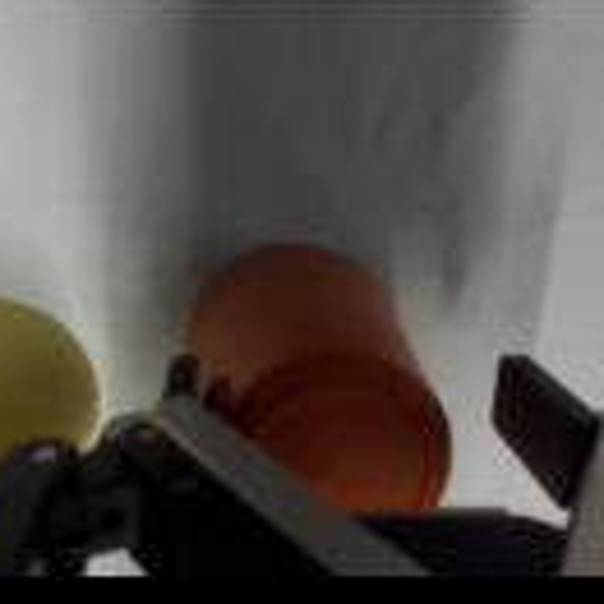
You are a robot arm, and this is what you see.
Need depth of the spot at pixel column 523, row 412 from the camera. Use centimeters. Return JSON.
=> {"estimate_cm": 14.0}
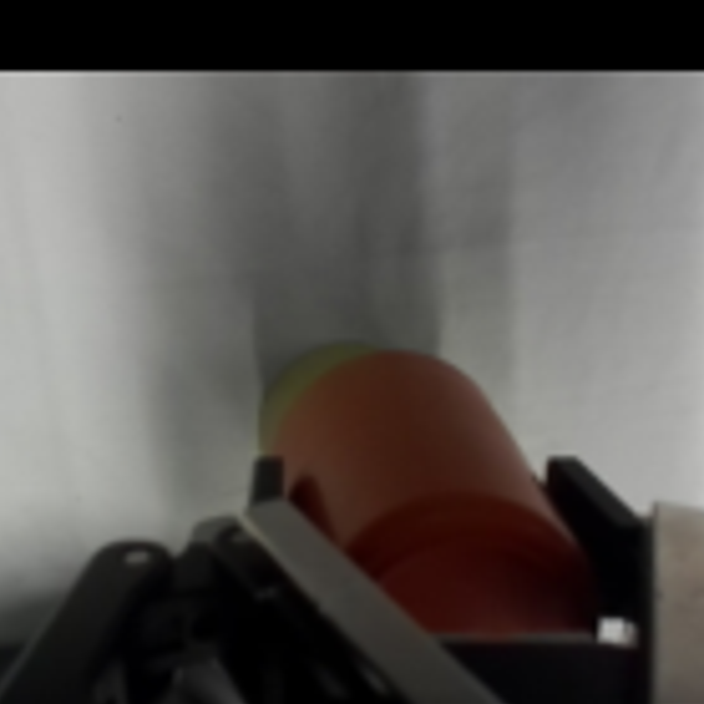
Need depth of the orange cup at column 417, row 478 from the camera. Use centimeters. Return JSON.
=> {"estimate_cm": 11.9}
